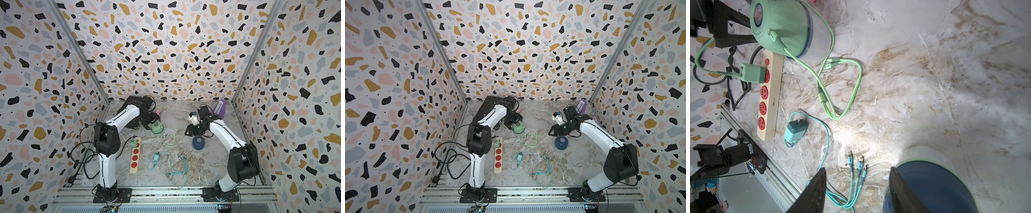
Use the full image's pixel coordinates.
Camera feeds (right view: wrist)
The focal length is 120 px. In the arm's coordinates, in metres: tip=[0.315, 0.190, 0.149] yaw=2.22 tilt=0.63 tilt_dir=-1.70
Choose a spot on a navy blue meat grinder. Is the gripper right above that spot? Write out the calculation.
Navy blue meat grinder: at (935, 184)
Going straight down, the gripper lands at: (893, 134)
Offset right in the image ≈ 0.055 m
Offset up in the image ≈ -0.014 m
Image right, in the arm's axes = (cos(yaw), sin(yaw)) = (cos(2.22), sin(2.22)) = (-0.605, 0.797)
Image up, in the arm's axes = (-sin(yaw), cos(yaw)) = (-0.797, -0.605)
Move = offset right × image right + offset up × image up = 0.055 × (-0.605, 0.797) + (-0.014) × (-0.797, -0.605) = (-0.022, 0.052) m
Goal = tip + move = (0.315, 0.190) + (-0.022, 0.052) = (0.293, 0.242) m
Distance to move = √((-0.022)² + 0.052²) = 0.056 m
Lined up (within 0.02 m)? 0.056 ≥ 0.02, so no
